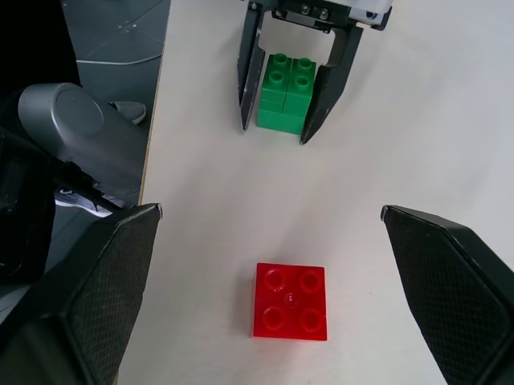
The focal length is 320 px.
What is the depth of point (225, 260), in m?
0.177
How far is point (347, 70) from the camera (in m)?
0.194
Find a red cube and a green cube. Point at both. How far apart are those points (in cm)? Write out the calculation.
Red cube: at (290, 290), depth ≈ 14.3 cm
Green cube: at (299, 96), depth ≈ 19.1 cm
Difference across the image ≈ 10.2 cm
Depth difference = 19.1 − 14.3 = 4.8 cm
Straight-line distance = √(difference across the image² + depth difference²) = √(10.2² + 4.8²) = 11.3 cm
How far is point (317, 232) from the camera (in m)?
0.189
